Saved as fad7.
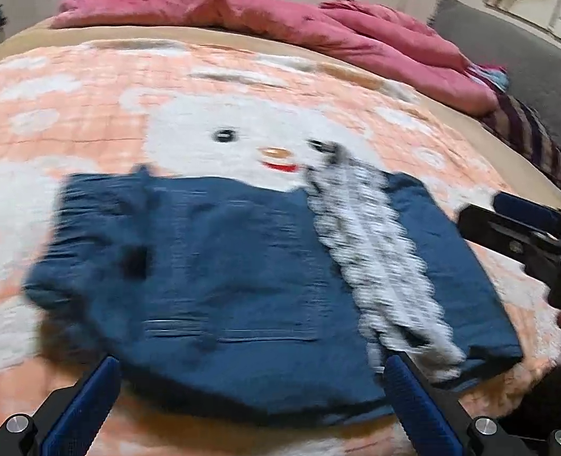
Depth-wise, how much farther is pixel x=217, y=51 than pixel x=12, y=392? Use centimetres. 51.6
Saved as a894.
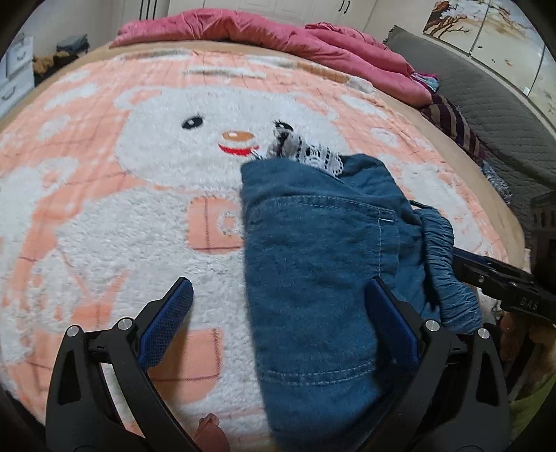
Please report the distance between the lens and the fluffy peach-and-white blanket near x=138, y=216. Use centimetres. 13.3
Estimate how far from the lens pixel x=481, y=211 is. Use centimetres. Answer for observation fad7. 14.4
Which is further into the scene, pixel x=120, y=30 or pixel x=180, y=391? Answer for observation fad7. pixel x=120, y=30
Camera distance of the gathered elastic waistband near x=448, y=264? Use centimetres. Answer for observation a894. 11.3
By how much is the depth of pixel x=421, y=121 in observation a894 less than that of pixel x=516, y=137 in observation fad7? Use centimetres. 30.2
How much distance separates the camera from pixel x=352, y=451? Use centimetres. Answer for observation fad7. 16.2
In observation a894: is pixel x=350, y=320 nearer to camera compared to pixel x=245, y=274 yes
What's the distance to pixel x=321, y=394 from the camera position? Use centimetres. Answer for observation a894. 7.6
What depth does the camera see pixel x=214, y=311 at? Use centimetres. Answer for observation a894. 11.3
